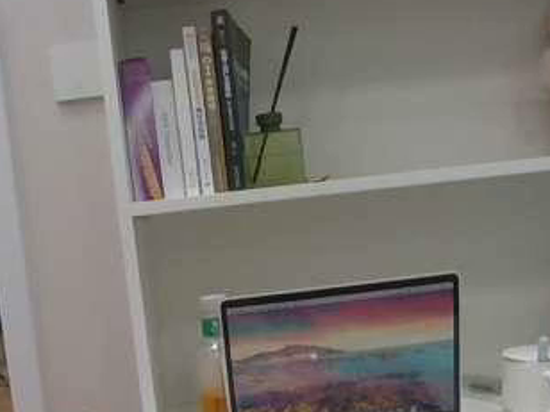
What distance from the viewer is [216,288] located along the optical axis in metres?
1.187

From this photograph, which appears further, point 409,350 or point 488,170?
point 488,170

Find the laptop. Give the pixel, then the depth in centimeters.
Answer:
[340, 375], 88.2 centimeters

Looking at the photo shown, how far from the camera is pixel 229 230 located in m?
1.193

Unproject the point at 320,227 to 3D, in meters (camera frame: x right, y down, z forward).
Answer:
(0.076, 0.038, 1.209)

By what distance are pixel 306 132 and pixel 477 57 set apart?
0.321 meters

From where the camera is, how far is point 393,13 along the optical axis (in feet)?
4.035

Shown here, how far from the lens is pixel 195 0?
45.98 inches

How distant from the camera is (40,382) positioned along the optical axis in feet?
3.778

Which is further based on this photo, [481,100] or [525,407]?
[481,100]

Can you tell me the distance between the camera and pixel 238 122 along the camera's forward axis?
1.013m

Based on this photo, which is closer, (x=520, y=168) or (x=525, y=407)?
(x=525, y=407)

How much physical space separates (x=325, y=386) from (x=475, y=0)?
734mm

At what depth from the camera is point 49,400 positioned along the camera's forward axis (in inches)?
45.62

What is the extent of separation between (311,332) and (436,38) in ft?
2.030

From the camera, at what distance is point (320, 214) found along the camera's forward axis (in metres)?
1.210

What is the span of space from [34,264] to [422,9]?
78.7cm

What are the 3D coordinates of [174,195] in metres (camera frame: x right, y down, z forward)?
(-0.146, -0.015, 1.004)
